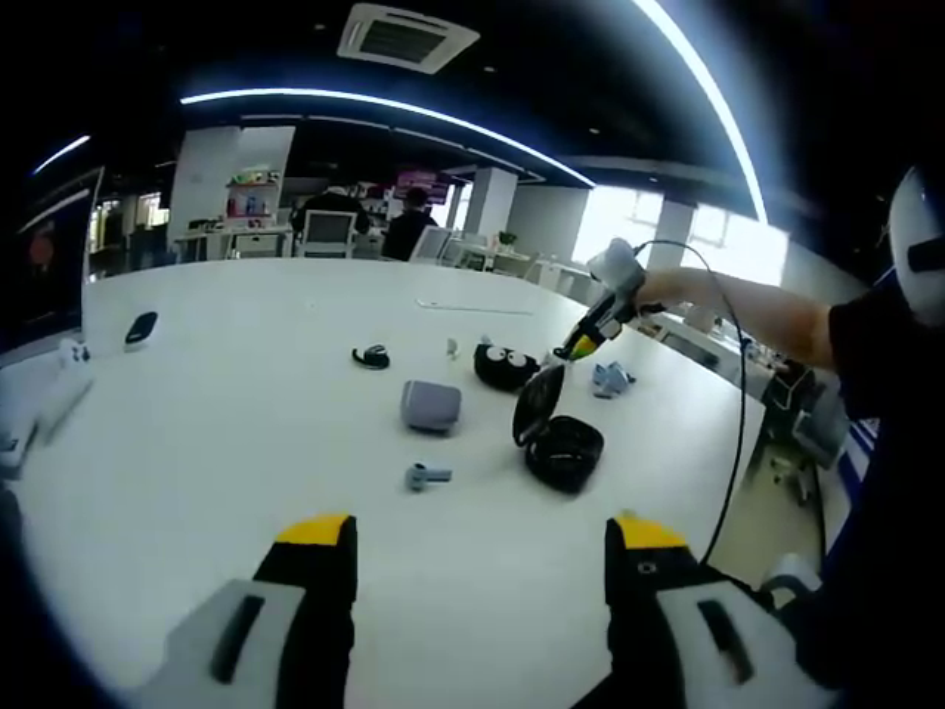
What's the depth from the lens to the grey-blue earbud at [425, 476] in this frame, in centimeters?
19.2 cm
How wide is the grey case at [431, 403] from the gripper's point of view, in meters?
0.048 m
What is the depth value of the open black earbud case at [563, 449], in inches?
9.2 in
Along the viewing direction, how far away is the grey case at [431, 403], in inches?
9.6 in
